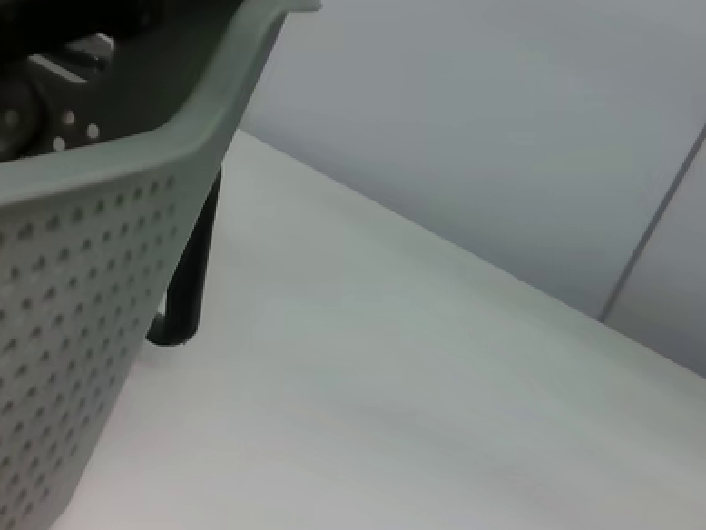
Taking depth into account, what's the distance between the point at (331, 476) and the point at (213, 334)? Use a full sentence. The segment joining the point at (331, 476) and the point at (213, 334) has a length of 11.2 centimeters.
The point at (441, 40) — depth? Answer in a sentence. The distance between the camera and the point at (441, 40) comes out to 86.7 centimeters.
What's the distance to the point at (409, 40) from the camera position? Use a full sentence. The distance between the lens and the point at (409, 40) is 87.4 centimeters.
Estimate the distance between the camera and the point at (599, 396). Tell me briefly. The point at (599, 396) sits 69.5 centimeters from the camera.
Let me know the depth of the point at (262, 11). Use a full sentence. The z-distance from the camera to the point at (262, 11) is 27.5 centimeters.
